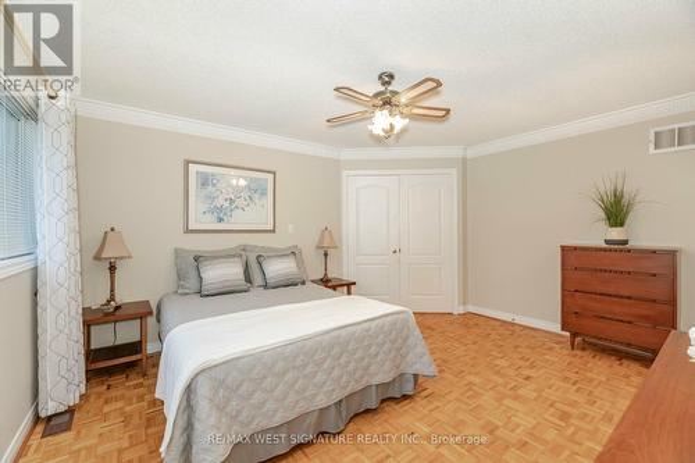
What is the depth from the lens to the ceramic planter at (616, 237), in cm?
309.0
